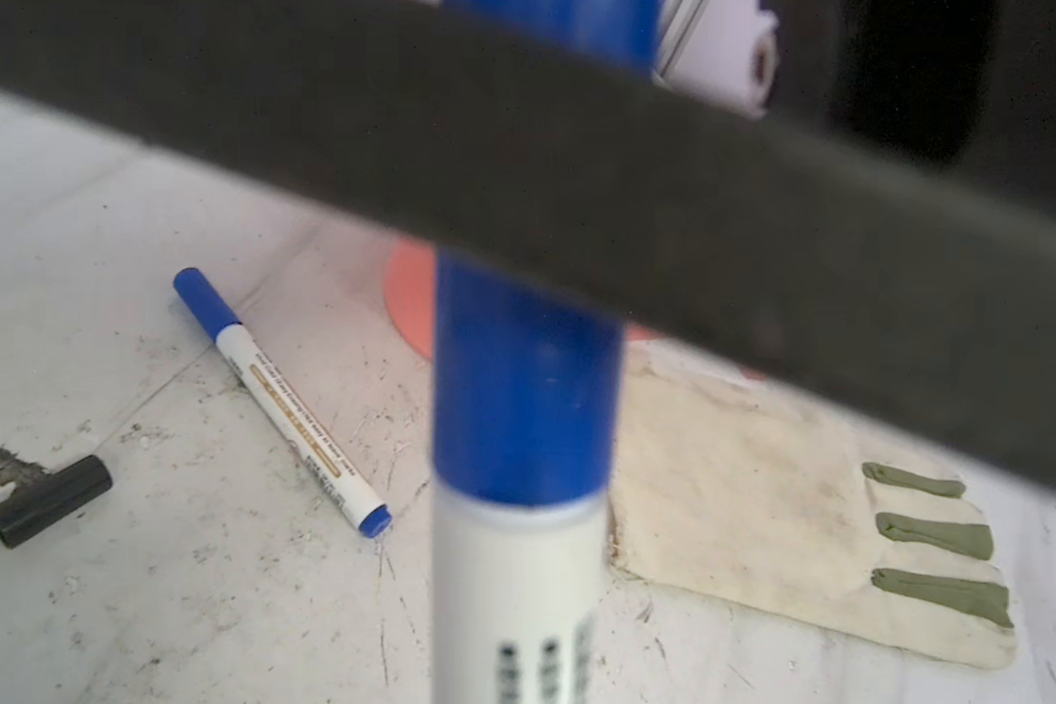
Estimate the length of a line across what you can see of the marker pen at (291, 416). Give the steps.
True size ≈ 13.8 cm
Edges: (178, 273), (382, 531)
Apparent size = √((382 − 178)² + (531 − 273)²) = 329 px
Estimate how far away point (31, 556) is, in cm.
22.0
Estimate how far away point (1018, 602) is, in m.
0.388
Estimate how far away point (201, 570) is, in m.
0.236
